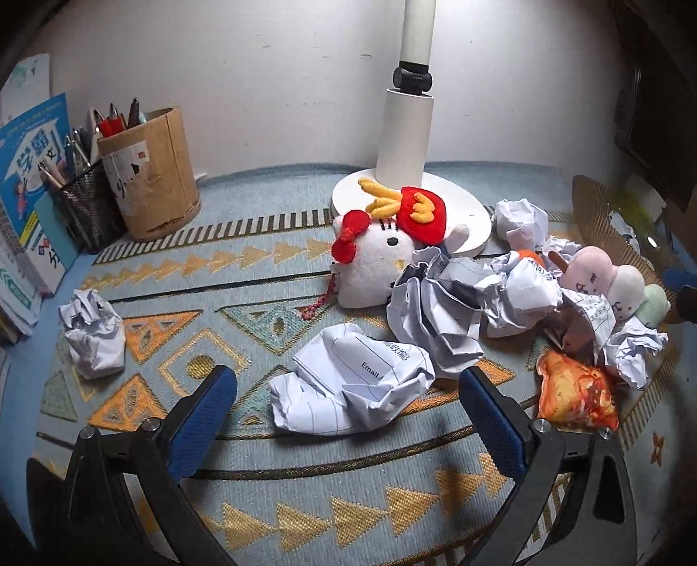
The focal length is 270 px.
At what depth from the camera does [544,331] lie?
0.527ft

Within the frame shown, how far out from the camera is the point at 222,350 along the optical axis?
15.0 cm

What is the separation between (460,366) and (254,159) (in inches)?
11.74

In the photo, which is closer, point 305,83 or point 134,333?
point 134,333

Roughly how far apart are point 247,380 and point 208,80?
296 mm

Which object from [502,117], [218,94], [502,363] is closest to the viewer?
[502,363]

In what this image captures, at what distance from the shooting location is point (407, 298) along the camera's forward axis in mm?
123

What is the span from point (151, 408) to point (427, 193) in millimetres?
219

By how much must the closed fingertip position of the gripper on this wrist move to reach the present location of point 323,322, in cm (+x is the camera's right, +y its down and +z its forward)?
(-1.4, -1.5, 3.8)

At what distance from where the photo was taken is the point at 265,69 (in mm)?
201

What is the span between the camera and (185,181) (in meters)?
0.218

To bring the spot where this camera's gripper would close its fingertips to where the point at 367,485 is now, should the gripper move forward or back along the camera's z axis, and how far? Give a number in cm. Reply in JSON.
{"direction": "back", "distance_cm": 2.7}

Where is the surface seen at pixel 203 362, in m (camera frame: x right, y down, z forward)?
(-0.087, 0.044, 0.143)

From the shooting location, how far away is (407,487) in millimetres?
102

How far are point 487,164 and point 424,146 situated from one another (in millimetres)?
168

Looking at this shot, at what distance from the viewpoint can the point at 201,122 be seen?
22.6 centimetres

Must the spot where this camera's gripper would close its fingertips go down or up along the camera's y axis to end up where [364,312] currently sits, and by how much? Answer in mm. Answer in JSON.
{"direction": "up", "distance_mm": 20}

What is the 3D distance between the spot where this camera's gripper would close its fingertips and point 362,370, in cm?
1.3

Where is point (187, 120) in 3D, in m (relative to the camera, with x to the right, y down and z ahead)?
(-0.179, -0.193, 0.219)

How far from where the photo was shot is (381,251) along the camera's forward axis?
0.147 metres

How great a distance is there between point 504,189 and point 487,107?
0.399 ft

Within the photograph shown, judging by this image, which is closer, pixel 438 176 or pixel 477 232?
pixel 477 232

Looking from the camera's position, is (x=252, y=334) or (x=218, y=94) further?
(x=218, y=94)

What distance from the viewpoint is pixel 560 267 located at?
15.5cm

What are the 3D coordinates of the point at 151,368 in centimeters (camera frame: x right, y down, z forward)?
(-12.6, 5.1, 13.5)

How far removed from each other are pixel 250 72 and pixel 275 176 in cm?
13.2

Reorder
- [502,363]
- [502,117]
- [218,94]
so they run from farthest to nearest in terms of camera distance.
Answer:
[502,117] > [218,94] > [502,363]
